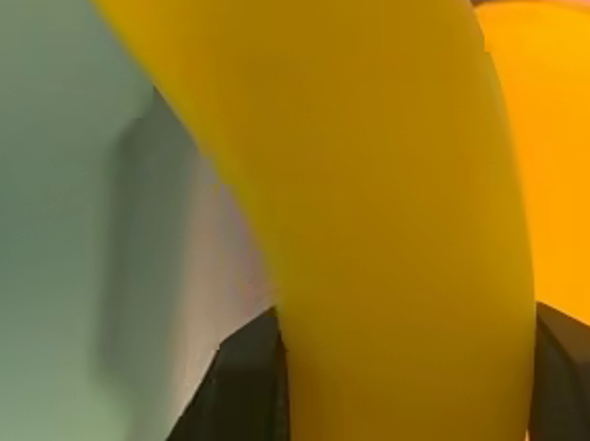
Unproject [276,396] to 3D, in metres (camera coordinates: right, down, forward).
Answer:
(-0.002, 0.022, 0.100)

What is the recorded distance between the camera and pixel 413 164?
0.329ft

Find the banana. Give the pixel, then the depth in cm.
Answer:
[352, 183], 10.0 cm

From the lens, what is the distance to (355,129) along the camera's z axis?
0.326 feet

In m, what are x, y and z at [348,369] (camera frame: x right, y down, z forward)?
(0.007, 0.020, 0.107)

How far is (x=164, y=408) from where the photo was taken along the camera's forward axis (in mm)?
213

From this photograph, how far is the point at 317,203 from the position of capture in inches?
4.03

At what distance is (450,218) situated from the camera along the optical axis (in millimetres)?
102

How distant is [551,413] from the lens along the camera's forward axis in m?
0.10

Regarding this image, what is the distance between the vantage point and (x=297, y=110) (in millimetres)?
100

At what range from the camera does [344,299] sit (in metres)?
0.10

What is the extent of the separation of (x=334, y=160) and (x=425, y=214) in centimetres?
1.3

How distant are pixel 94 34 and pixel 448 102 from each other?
0.451 feet
